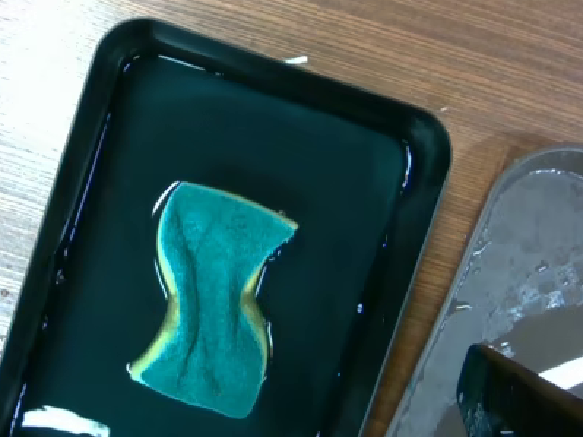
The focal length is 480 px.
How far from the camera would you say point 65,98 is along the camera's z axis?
0.256m

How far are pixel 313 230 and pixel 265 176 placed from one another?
0.138 feet

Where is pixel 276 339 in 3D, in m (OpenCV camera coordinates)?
(-0.009, 0.071, 0.280)

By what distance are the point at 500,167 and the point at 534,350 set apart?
111 mm

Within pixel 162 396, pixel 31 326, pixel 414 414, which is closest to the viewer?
pixel 31 326

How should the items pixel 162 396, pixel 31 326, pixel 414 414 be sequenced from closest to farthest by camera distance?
1. pixel 31 326
2. pixel 162 396
3. pixel 414 414

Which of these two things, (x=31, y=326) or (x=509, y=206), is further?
(x=509, y=206)

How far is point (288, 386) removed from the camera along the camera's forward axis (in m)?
0.283

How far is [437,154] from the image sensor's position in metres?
0.255

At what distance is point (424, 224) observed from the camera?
257 mm

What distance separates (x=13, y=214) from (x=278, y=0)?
0.647 ft

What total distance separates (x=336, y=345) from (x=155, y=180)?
0.143m

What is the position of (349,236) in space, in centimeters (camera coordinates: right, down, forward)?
(3.3, 1.0, 28.3)

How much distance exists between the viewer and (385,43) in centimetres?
28.4

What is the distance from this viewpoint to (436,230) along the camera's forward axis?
0.294 metres

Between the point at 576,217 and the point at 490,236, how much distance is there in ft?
0.175

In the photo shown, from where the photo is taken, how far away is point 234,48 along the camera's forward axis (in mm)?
253

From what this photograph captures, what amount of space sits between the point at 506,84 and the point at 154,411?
28.2 centimetres

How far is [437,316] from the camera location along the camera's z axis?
29.7 cm

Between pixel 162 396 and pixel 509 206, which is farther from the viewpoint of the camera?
pixel 509 206

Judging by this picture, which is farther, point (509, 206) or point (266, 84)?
point (509, 206)

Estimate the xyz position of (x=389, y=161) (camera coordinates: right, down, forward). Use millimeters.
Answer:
(55, -33, 283)

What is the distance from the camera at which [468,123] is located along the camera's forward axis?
0.294m
